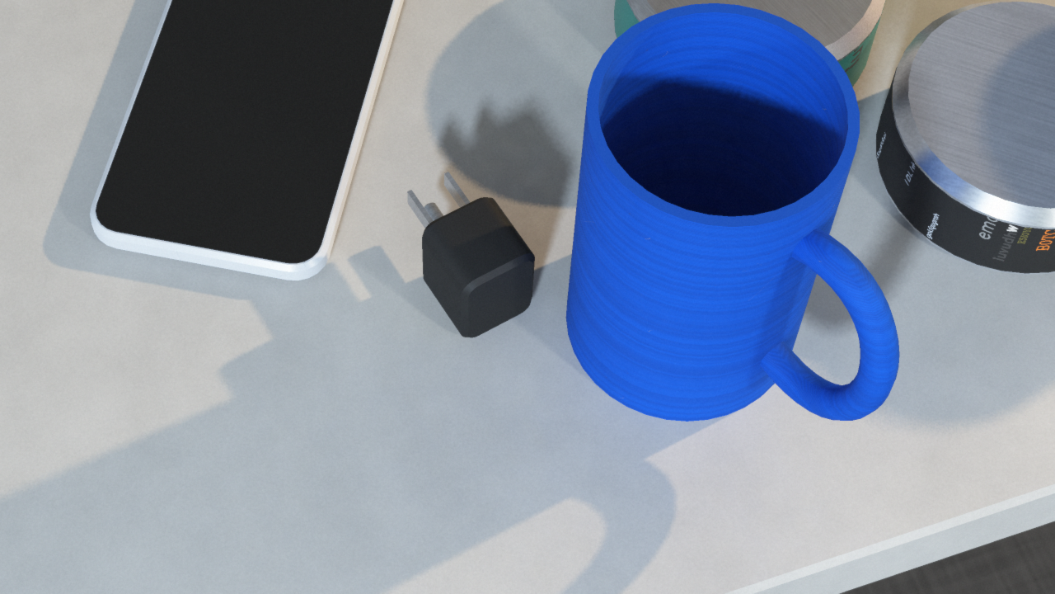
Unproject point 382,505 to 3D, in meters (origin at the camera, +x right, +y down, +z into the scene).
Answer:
(-0.041, 0.059, 0.535)

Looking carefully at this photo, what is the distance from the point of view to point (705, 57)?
1.671 feet

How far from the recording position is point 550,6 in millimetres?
627

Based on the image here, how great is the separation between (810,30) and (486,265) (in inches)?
5.13

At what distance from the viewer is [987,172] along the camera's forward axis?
1.825ft

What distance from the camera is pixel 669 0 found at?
0.585 meters

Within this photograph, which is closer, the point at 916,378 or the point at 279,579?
the point at 279,579

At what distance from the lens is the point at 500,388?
0.555m

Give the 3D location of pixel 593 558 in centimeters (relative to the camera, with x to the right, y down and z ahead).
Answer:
(1.9, 7.3, 52.9)

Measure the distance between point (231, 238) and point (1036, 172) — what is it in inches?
9.47

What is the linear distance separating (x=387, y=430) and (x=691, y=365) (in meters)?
0.091

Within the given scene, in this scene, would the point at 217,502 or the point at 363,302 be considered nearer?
the point at 217,502

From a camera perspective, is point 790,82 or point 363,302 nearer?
point 790,82

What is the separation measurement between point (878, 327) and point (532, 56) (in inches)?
7.41

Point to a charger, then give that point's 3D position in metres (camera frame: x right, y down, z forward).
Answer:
(474, 261), at (-0.015, -0.010, 0.538)

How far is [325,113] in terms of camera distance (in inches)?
23.32

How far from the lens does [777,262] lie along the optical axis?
48.1 centimetres

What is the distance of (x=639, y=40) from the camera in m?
0.491
